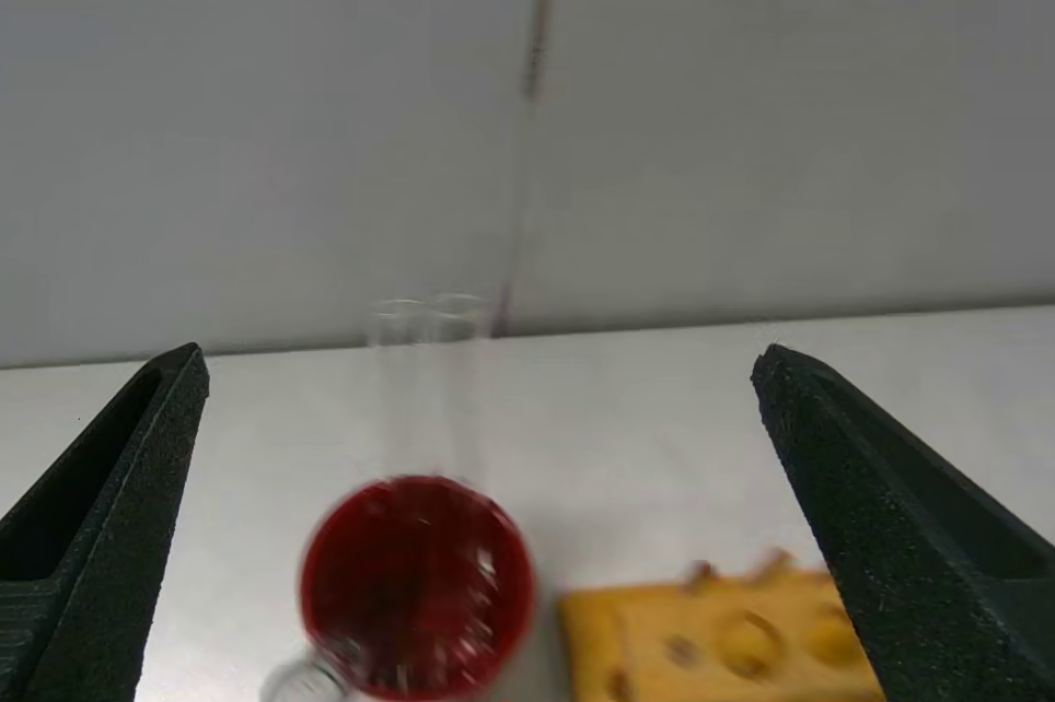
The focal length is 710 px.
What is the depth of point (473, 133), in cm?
30.9
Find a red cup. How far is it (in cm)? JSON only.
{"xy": [417, 566], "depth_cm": 30.7}
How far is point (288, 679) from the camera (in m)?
0.31
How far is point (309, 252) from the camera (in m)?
0.36
